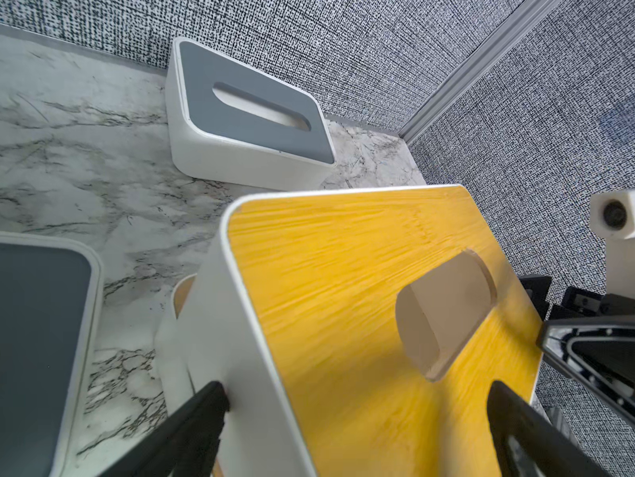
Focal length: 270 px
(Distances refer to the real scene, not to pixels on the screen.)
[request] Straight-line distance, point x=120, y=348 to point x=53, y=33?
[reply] approx. 30.5 cm
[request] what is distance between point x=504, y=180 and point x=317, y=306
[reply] approx. 66.4 cm
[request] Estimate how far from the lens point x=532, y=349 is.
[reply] approx. 15.0 cm
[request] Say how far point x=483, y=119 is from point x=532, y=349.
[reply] approx. 60.3 cm
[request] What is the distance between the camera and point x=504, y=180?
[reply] approx. 56.5 cm
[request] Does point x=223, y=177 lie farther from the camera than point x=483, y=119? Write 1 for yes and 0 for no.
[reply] 0
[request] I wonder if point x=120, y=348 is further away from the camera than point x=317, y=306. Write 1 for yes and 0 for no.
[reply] 1
